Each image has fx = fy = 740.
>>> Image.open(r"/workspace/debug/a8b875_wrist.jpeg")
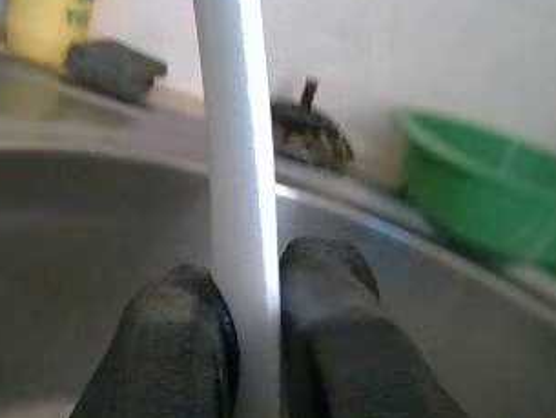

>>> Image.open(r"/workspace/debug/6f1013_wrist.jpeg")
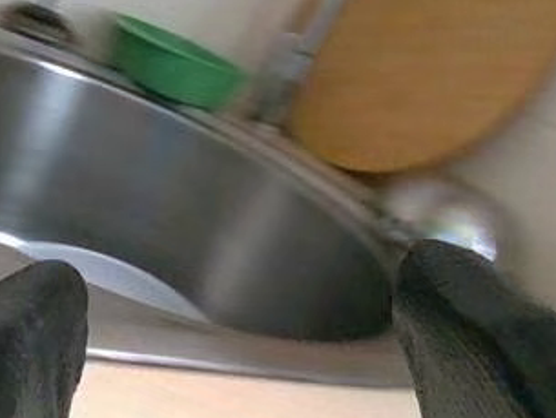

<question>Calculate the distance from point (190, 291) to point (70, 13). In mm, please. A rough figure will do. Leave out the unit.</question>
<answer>285</answer>
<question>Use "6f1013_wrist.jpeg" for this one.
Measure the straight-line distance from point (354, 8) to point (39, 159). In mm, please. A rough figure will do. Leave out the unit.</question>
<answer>357</answer>
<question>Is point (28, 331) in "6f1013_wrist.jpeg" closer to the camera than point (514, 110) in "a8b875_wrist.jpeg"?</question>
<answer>Yep</answer>
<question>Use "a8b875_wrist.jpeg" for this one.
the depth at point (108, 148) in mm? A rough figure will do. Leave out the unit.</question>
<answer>370</answer>
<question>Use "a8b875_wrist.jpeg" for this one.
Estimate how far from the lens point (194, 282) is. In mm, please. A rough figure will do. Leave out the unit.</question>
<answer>85</answer>
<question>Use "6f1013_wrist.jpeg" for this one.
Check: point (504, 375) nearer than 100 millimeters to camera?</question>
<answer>Yep</answer>
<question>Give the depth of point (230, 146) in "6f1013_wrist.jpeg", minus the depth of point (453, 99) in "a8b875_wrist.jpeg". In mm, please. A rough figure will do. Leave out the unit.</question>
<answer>126</answer>
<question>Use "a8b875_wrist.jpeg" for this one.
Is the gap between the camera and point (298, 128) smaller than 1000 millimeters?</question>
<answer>Yep</answer>
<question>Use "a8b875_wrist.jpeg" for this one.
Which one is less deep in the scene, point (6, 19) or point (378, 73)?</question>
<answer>point (6, 19)</answer>
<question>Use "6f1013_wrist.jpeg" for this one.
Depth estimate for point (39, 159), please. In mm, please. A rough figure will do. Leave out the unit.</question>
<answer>569</answer>
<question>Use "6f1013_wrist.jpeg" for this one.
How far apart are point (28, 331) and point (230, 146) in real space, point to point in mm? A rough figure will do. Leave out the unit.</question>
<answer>550</answer>
